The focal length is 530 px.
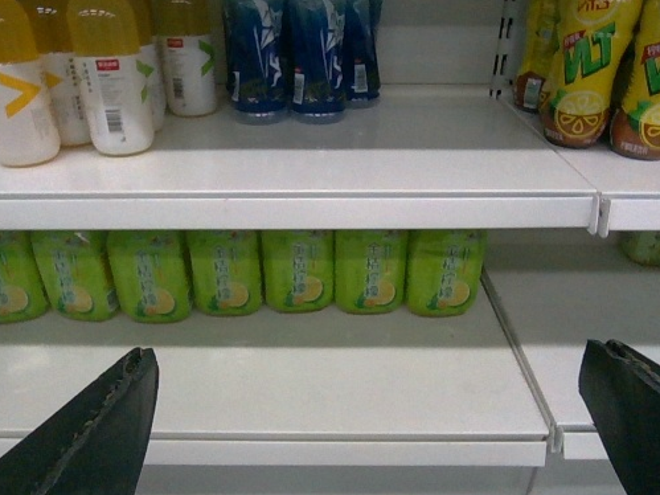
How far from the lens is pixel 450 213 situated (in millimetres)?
485

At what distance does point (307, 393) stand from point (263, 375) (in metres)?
0.060

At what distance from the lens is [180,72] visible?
64.6 cm

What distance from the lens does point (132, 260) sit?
663 mm

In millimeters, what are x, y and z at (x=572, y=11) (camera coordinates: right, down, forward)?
(244, -238, 534)

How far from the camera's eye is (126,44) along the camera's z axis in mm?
511

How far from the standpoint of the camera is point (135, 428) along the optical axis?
89mm

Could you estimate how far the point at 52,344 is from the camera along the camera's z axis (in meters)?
0.684

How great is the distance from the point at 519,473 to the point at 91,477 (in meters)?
0.644

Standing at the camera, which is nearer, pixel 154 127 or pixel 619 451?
pixel 619 451

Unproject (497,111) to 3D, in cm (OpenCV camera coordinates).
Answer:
(22.3, -18.1, 70.7)

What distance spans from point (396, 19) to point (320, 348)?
1.497ft

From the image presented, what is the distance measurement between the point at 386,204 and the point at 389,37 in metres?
0.361

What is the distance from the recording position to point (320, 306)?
2.436ft

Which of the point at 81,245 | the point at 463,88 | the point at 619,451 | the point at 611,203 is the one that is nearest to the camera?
the point at 619,451

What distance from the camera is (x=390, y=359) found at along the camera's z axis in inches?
26.37

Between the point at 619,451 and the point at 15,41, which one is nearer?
the point at 619,451

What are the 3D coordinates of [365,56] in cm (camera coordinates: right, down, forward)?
(4.6, -24.7, 68.2)

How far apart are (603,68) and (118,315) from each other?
26.08 inches

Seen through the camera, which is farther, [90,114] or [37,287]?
[37,287]

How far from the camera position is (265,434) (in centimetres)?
57.8

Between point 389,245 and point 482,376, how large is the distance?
196 mm

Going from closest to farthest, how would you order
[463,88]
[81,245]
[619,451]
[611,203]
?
[619,451] < [611,203] < [81,245] < [463,88]
